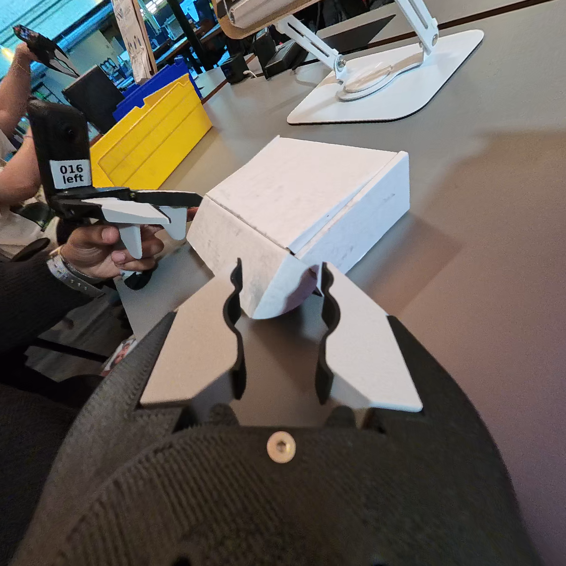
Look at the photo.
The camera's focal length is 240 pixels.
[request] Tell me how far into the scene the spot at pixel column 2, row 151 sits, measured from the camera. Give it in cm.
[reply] 83.5 centimetres
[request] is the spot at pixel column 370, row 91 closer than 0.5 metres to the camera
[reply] yes
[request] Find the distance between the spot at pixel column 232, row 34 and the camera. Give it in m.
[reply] 0.322 metres
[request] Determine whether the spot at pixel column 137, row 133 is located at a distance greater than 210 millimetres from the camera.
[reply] yes
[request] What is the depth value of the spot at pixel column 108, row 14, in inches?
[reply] 175.5 inches
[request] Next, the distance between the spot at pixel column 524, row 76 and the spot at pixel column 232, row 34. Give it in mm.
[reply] 343 millimetres
